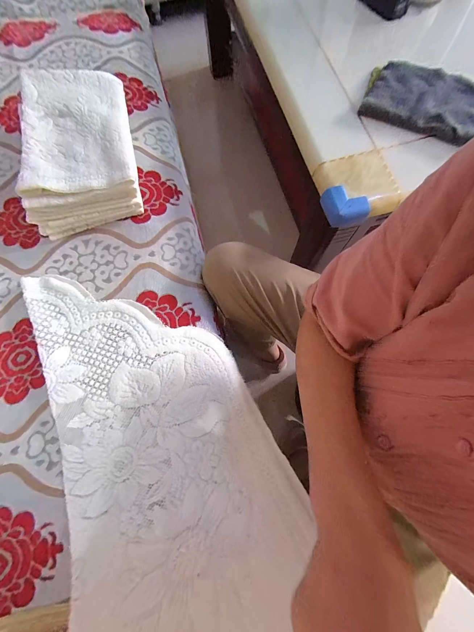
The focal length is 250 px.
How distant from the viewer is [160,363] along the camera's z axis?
0.416m

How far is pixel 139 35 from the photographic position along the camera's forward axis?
2.217ft

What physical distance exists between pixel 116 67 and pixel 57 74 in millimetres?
197

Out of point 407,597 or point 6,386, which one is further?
point 6,386

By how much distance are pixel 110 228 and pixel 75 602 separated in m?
0.556

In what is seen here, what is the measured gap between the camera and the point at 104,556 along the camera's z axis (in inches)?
12.58

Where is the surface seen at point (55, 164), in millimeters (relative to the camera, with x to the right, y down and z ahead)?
(-325, -272, 448)

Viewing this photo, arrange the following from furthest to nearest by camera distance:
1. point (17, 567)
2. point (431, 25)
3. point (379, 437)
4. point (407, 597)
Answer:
point (431, 25) > point (17, 567) > point (379, 437) > point (407, 597)

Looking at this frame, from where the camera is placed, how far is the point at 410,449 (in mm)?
230

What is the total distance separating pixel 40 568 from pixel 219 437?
29.5 centimetres

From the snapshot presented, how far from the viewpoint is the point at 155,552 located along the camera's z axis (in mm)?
322

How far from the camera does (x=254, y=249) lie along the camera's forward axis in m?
0.452

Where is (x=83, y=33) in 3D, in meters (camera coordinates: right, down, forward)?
(-0.389, -0.716, 0.635)

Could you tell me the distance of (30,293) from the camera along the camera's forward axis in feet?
1.469

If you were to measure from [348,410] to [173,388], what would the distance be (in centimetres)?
26.2

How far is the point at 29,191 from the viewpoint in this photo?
411 mm

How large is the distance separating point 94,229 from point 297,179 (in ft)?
1.666

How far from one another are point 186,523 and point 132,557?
0.072 meters

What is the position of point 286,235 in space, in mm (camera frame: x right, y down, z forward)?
(198, -324, 1000)

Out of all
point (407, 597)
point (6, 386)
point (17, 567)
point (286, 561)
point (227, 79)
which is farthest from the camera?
point (227, 79)

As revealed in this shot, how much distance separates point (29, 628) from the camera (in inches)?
13.36

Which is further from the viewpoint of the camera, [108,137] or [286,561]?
[108,137]
